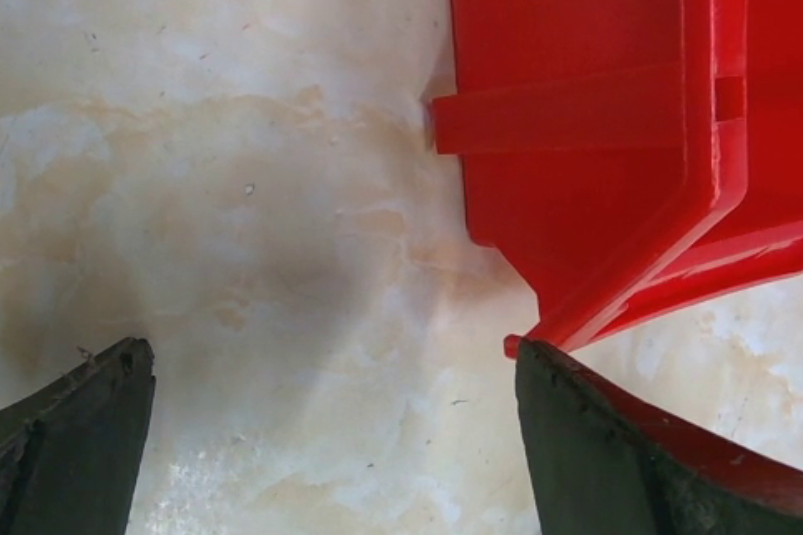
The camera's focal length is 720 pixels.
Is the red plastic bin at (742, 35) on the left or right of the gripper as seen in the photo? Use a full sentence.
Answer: Horizontally, the red plastic bin at (742, 35) is offset from the gripper to the right.
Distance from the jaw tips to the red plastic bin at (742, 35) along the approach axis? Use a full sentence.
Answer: To be level with the red plastic bin at (742, 35), the gripper must still advance 1.0 inches.
